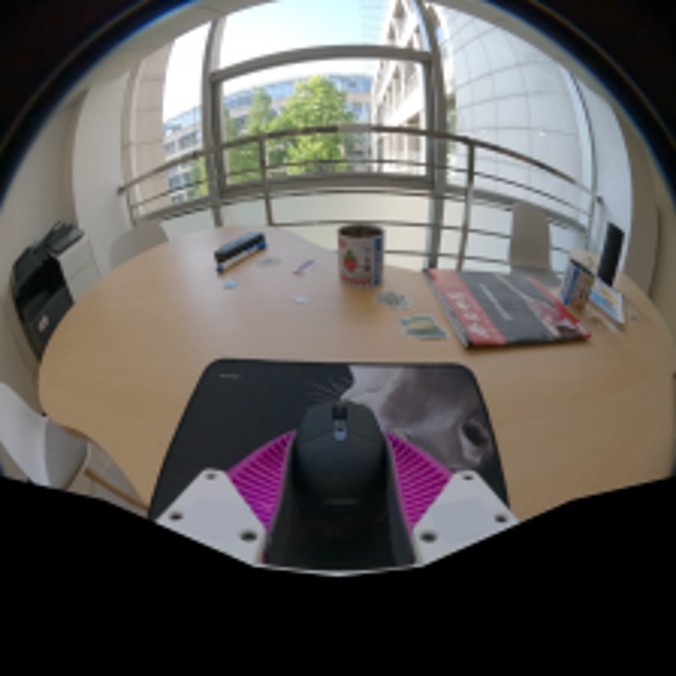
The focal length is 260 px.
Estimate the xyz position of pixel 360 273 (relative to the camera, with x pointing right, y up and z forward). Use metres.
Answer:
(0.034, 0.097, 0.393)

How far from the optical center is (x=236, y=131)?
1.272 meters

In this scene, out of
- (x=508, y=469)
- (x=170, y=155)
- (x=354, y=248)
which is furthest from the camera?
(x=170, y=155)

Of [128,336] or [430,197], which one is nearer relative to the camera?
[128,336]

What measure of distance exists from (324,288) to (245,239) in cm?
26.2

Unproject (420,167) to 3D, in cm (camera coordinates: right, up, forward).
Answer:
(53.3, 109.5, 138.5)

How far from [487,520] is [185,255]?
78.2cm

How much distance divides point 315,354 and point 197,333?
179 mm

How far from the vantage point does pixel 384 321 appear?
0.340m

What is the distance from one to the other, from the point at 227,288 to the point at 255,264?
0.102 meters

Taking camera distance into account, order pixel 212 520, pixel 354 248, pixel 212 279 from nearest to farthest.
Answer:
pixel 212 520
pixel 354 248
pixel 212 279

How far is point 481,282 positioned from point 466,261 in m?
1.481

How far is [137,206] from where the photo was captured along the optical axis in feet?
4.977

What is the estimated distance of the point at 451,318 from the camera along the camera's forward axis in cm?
33.2

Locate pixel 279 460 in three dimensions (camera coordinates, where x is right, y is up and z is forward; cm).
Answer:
(-2.8, -5.9, 11.5)

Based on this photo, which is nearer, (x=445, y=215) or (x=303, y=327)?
(x=303, y=327)

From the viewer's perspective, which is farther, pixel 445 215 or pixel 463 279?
pixel 445 215

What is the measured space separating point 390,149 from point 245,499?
1.776 meters

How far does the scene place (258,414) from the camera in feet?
0.757

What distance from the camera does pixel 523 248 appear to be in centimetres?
110.6

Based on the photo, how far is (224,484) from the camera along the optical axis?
0.086m

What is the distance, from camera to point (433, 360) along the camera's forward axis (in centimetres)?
28.1

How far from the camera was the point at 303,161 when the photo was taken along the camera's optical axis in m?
1.377
